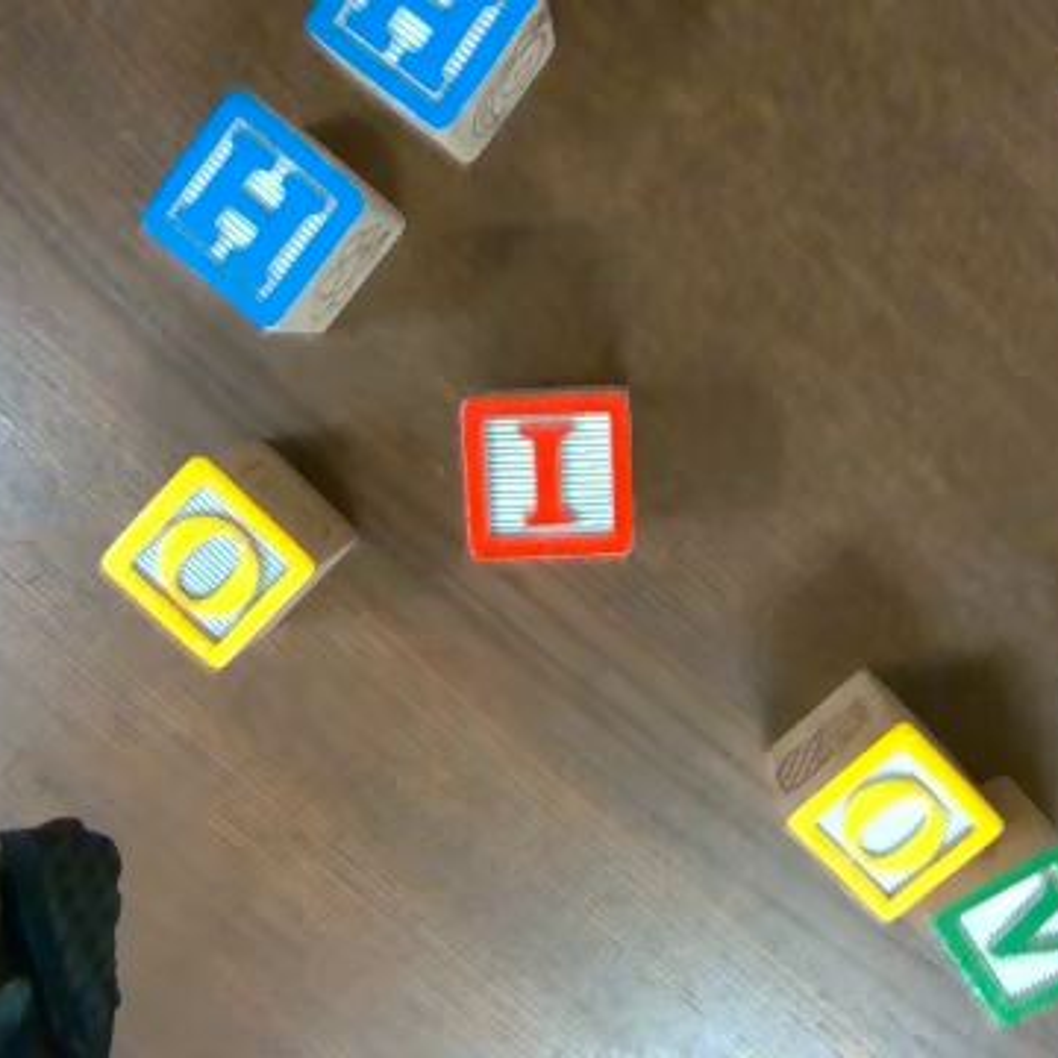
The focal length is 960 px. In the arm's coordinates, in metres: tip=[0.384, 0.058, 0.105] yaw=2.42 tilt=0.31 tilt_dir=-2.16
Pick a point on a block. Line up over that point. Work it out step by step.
Block: pixel (268, 218)
Going straight down, the gripper lands at: (603, 608)
Gap right in the picture ≈ -0.058 m
Gap up in the picture ≈ 0.075 m
Picture right, in the arm's axes = (cos(yaw), sin(yaw)) = (cos(2.42), sin(2.42)) = (-0.751, 0.661)
Picture up, in the arm's axes = (-sin(yaw), cos(yaw)) = (-0.661, -0.751)
Move = gap right × picture right + gap up × picture up = -0.058 × (-0.751, 0.661) + 0.075 × (-0.661, -0.751) = (-0.006, -0.095) m
Goal = tip + move = (0.384, 0.058) + (-0.006, -0.095) = (0.378, -0.037) m
Distance to move = √((-0.006)² + (-0.095)²) = 0.095 m
Lined up before the move (within 0.02 m)? 0.095 ≥ 0.02, so no
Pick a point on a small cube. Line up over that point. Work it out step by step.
Small cube: pixel (548, 483)
Going straight down, the gripper lands at: (603, 608)
Gap right in the picture ≈ -0.009 m
Gap up in the picture ≈ 0.030 m
Picture right, in the arm's axes = (cos(yaw), sin(yaw)) = (cos(2.42), sin(2.42)) = (-0.751, 0.661)
Picture up, in the arm's axes = (-sin(yaw), cos(yaw)) = (-0.661, -0.751)
Move = gap right × picture right + gap up × picture up = -0.009 × (-0.751, 0.661) + 0.030 × (-0.661, -0.751) = (-0.013, -0.028) m
Goal = tip + move = (0.384, 0.058) + (-0.013, -0.028) = (0.371, 0.030) m
Distance to move = √((-0.013)² + (-0.028)²) = 0.031 m
Lined up before the move (within 0.02 m)? 0.031 ≥ 0.02, so no
